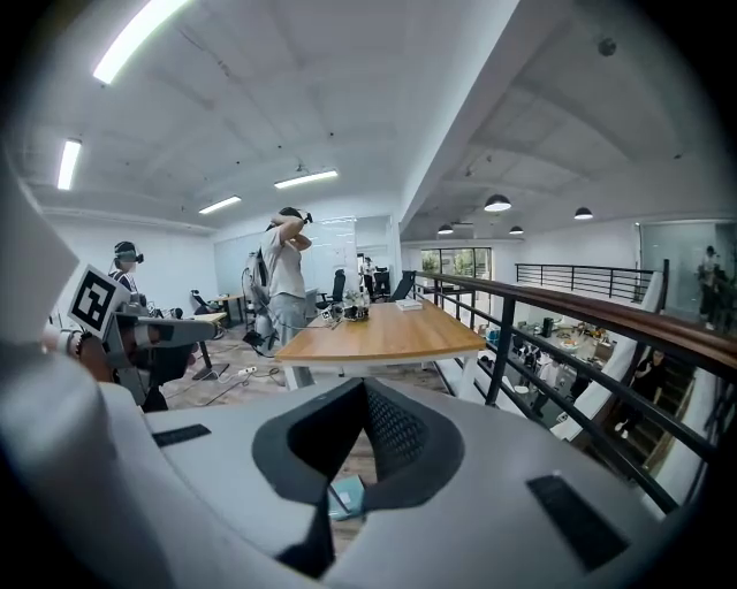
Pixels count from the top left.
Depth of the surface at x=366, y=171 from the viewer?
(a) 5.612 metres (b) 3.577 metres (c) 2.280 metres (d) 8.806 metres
b
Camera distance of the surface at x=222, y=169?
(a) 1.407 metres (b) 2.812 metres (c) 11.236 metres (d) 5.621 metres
b
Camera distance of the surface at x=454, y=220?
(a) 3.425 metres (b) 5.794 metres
b
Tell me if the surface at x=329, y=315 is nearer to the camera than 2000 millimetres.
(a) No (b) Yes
b
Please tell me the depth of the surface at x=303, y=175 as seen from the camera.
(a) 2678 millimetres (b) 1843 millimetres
a
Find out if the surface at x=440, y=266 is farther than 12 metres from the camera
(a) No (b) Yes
a
